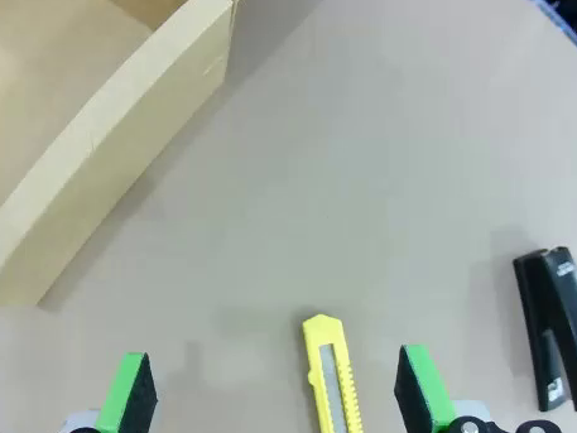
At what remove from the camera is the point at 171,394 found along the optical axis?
0.790ft

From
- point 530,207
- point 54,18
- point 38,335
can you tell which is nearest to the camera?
point 38,335

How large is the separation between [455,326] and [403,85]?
0.167m

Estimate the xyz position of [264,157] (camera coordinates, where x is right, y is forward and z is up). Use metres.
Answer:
(-0.014, 0.275, 0.036)

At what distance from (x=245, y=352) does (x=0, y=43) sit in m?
0.263

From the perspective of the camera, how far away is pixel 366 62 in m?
0.302

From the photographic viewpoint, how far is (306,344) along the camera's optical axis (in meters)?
0.261

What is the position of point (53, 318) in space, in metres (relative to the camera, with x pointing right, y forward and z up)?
(-0.135, 0.235, -0.059)

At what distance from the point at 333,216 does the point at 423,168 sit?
7.3 cm

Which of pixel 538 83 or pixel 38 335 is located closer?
pixel 38 335

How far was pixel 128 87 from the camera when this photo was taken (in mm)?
179

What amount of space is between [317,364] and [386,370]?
4.8 cm

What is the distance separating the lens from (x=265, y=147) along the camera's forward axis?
0.277m

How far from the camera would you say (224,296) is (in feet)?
0.842

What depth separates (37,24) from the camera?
0.262 meters

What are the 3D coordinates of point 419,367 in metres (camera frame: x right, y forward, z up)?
(0.037, 0.119, -0.042)

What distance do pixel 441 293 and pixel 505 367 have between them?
7.7 centimetres

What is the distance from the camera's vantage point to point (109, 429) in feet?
0.309

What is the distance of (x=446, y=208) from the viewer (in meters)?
0.294

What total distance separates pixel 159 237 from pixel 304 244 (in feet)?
0.280

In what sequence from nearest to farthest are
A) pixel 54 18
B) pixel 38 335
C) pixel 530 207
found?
pixel 38 335
pixel 54 18
pixel 530 207

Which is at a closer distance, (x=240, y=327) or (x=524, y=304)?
(x=240, y=327)
